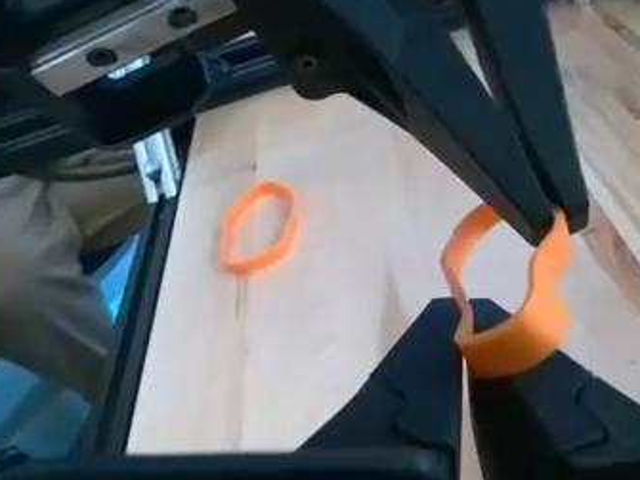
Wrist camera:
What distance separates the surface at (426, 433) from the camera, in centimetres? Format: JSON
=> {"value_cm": 6}
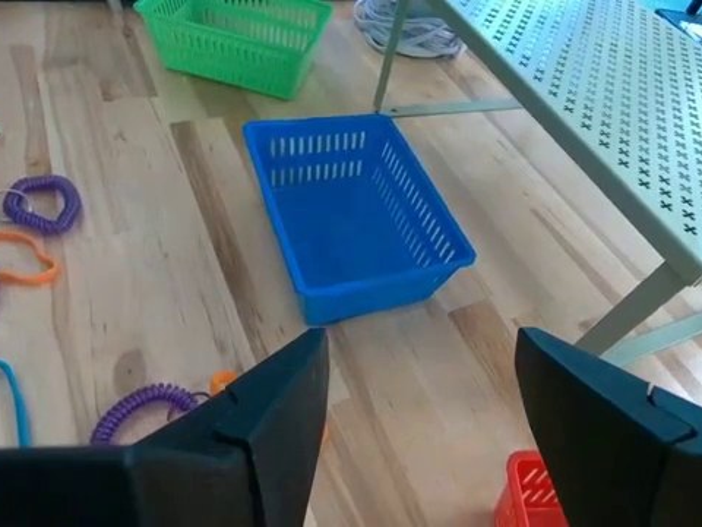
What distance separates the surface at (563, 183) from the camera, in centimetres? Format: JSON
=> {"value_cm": 45}
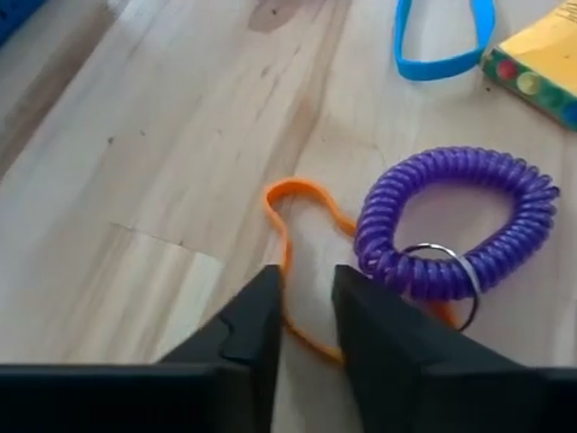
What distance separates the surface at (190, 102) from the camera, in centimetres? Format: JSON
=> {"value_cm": 14}
